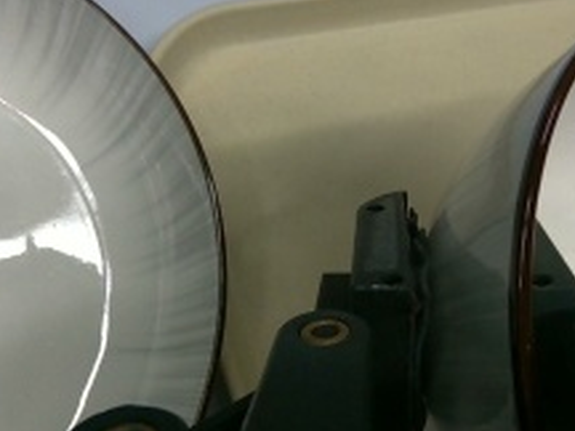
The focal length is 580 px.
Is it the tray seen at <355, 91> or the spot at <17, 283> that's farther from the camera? the tray seen at <355, 91>
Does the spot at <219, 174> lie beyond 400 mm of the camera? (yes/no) no
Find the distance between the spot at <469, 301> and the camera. 8.0 cm
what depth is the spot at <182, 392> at 12.4 cm
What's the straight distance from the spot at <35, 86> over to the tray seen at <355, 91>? 8.7 cm
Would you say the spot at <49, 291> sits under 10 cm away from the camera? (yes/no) no
